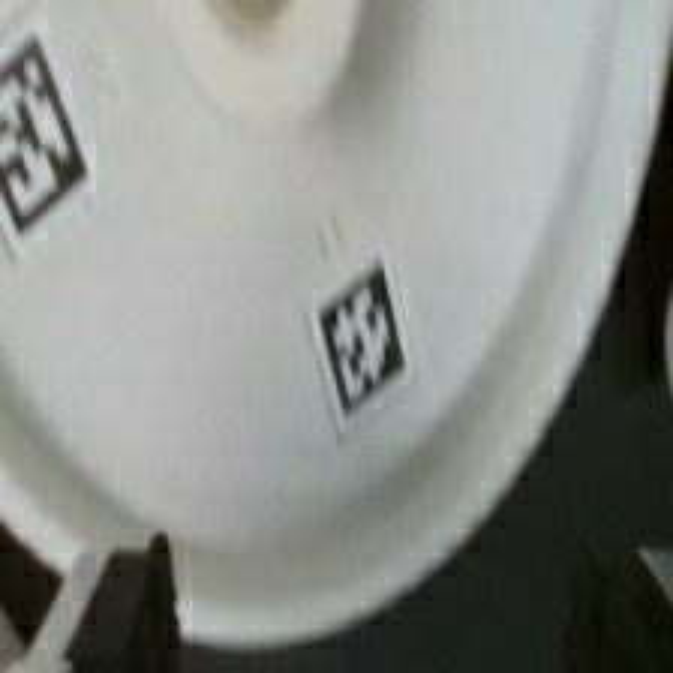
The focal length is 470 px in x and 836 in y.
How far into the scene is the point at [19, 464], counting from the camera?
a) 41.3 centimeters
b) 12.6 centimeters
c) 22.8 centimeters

b) 12.6 centimeters

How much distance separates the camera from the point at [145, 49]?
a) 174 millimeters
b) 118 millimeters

b) 118 millimeters

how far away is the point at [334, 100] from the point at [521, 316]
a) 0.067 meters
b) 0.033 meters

a) 0.067 meters

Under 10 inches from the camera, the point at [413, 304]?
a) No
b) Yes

b) Yes

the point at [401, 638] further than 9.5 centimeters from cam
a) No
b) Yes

b) Yes

